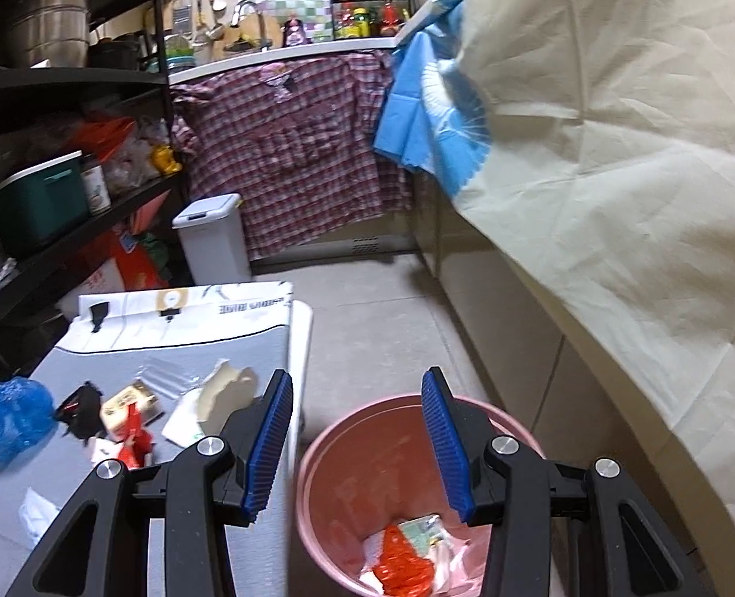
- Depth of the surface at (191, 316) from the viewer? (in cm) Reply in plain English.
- The estimated depth of the surface at (191, 316) from the camera is 51.7 centimetres.
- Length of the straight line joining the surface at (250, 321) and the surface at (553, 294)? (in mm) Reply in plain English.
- The distance separating the surface at (250, 321) and the surface at (553, 294) is roughly 398 millimetres.
